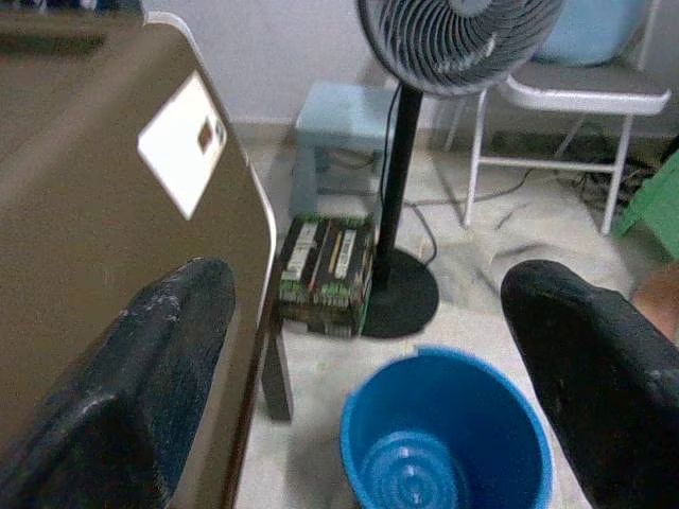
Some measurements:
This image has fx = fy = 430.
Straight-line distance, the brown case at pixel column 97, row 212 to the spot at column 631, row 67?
~1.319 metres
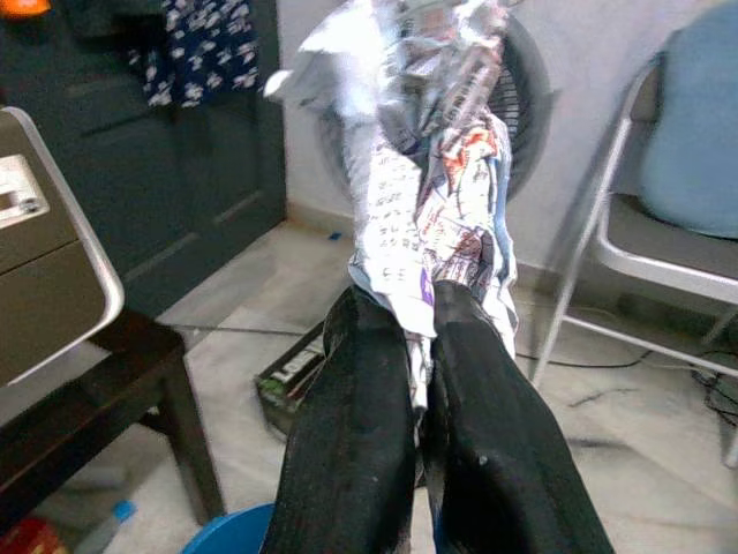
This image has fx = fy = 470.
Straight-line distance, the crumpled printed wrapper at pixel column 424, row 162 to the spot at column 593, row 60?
~1.127 metres
